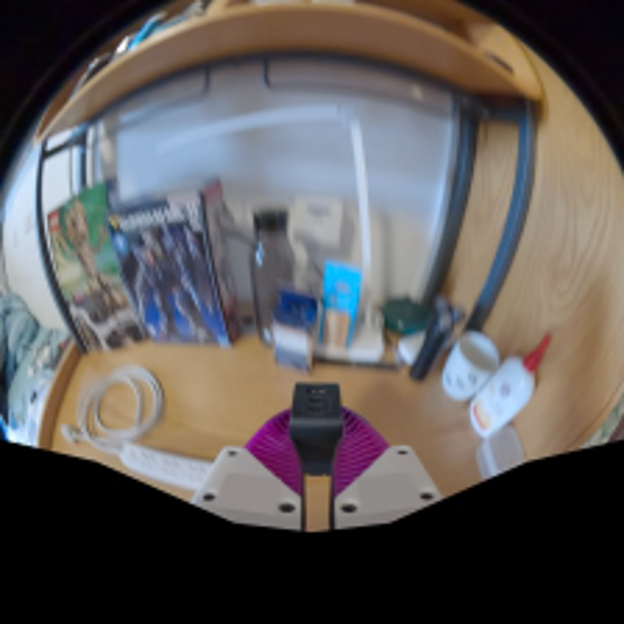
i need the depth for the point at 207,254
(A) 326 mm (B) 477 mm
A
Judging by depth only, is the point at 327,508 nearer to the viewer than the point at 252,385?
(A) No (B) Yes
B
Estimate depth: the point at 341,249.
(A) 160 mm (B) 524 mm (C) 289 mm
B
Based on this photo, what's the distance between the point at 207,254 and the point at 447,263?
(A) 825 mm (B) 507 mm
B
Determine whether the point at 480,235 or the point at 447,263 is closer to the camera.
(A) the point at 480,235 (B) the point at 447,263
A
Depth reading at the point at 168,313?
(A) 394 mm (B) 737 mm
A
